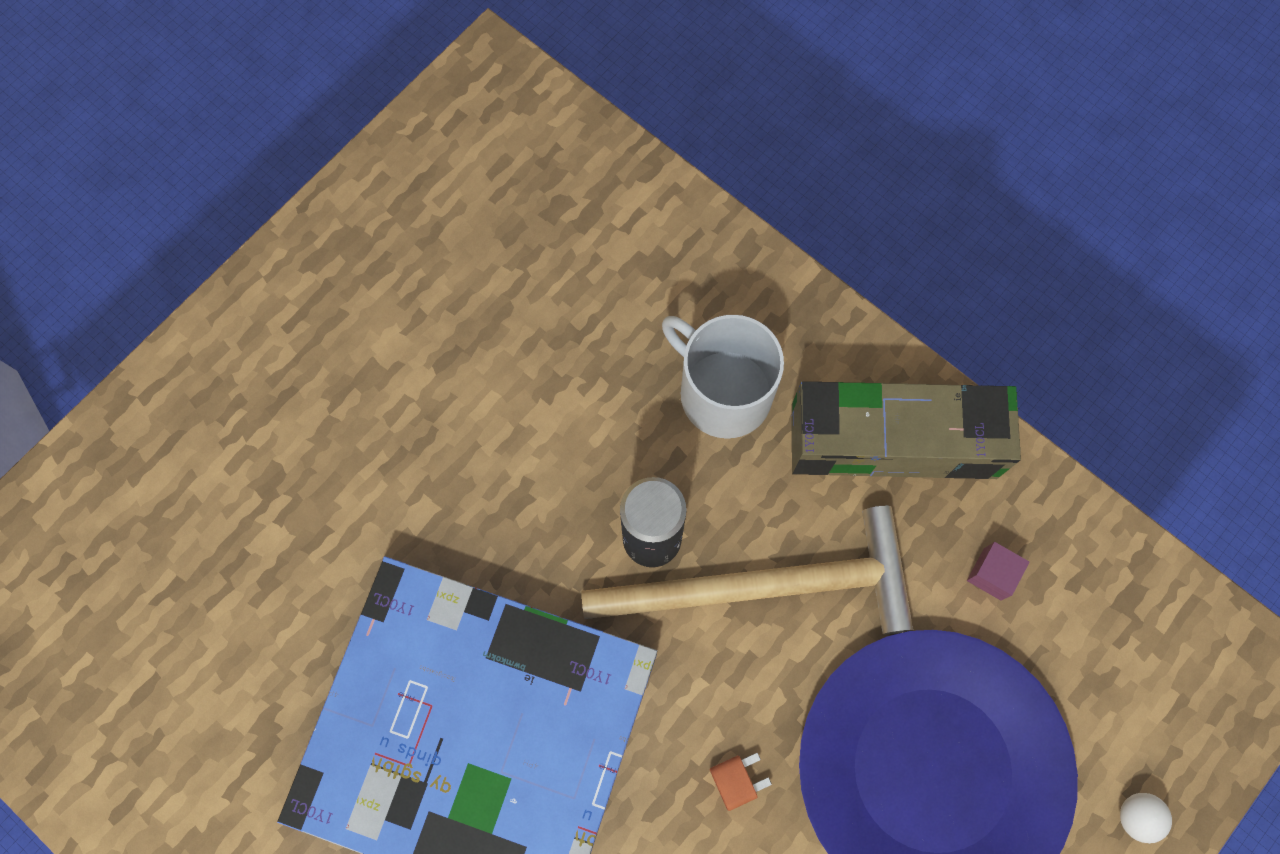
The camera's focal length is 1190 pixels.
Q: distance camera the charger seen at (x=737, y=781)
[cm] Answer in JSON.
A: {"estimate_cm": 99.4}
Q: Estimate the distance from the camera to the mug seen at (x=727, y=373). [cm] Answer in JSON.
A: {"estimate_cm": 110.9}
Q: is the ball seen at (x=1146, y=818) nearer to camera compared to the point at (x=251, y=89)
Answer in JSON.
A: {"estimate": true}
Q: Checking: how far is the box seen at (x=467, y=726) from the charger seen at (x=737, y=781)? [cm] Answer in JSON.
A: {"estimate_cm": 23.0}
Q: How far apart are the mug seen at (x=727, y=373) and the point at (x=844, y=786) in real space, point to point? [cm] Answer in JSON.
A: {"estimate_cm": 38.1}
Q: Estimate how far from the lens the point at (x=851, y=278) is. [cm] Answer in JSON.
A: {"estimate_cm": 203.2}
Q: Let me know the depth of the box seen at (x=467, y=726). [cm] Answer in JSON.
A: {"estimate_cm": 98.4}
